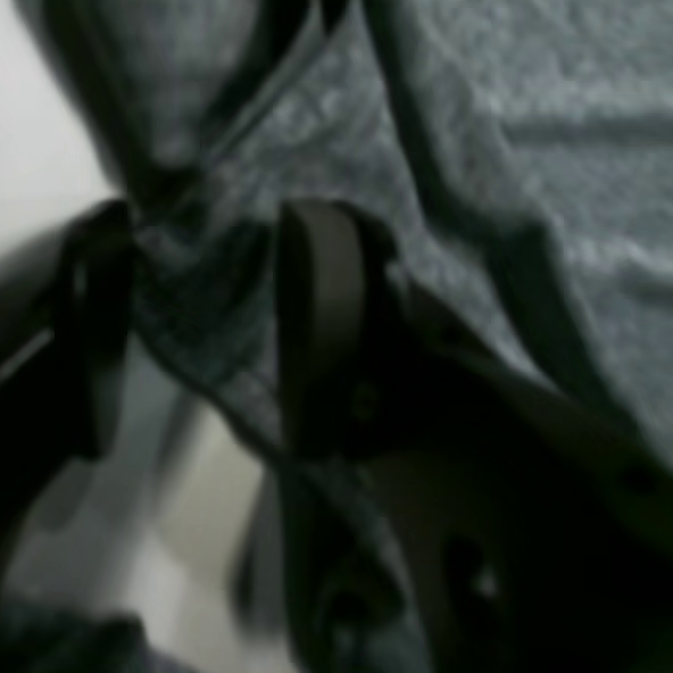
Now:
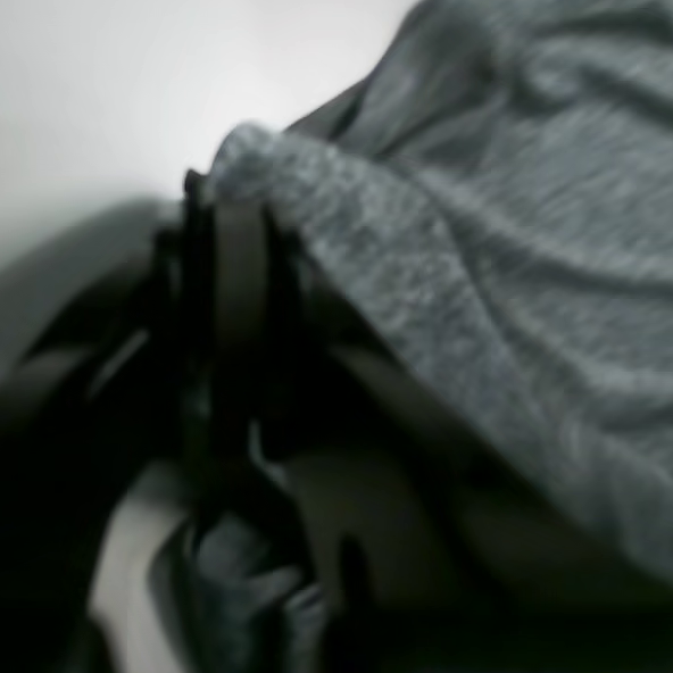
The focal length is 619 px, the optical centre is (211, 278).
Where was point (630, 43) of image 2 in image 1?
out of view
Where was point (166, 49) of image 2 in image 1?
out of view
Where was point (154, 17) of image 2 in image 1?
out of view
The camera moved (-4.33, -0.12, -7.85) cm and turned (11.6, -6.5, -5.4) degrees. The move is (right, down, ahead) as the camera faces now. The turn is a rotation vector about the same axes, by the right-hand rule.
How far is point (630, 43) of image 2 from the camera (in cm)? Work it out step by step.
Match in image 1: out of view, so can't triangulate
Estimated depth ≈ 26.6 cm
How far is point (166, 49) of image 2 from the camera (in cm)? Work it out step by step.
Match in image 1: out of view, so can't triangulate
Estimated depth ≈ 19.0 cm
